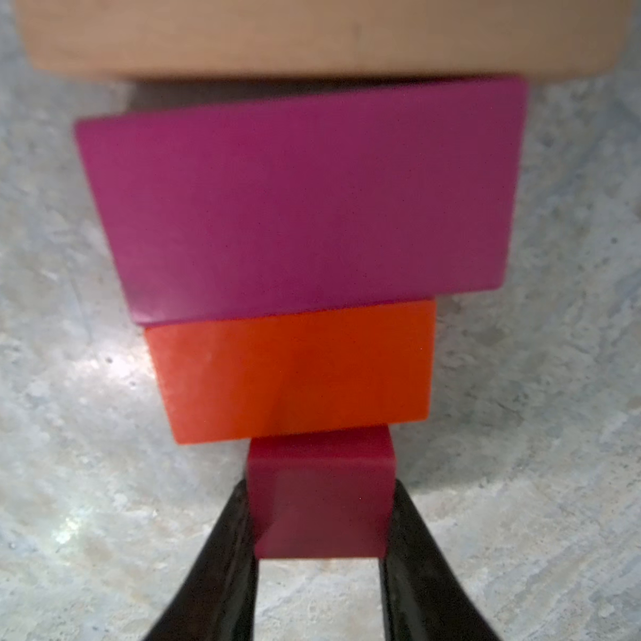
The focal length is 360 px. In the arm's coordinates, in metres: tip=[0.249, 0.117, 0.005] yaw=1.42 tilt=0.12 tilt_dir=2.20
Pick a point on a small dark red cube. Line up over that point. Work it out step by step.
Small dark red cube: pixel (321, 476)
Where the gripper would land: (318, 522)
Error right in the picture: about 0.000 m
Error up in the picture: about 0.026 m
Picture right, in the arm's axes = (cos(yaw), sin(yaw)) = (cos(1.42), sin(1.42)) = (0.150, 0.989)
Picture up, in the arm's axes = (-sin(yaw), cos(yaw)) = (-0.989, 0.150)
Move = error right * picture right + error up * picture up = 0.000 * (0.150, 0.989) + 0.026 * (-0.989, 0.150) = (-0.026, 0.004) m
Target = tip + move = (0.249, 0.117) + (-0.026, 0.004) = (0.223, 0.121) m
Distance to move = sqrt((-0.026)^2 + 0.004^2) = 0.026 m
Lined up before moving (within 0.02 m)? 0.026 >= 0.02, so no
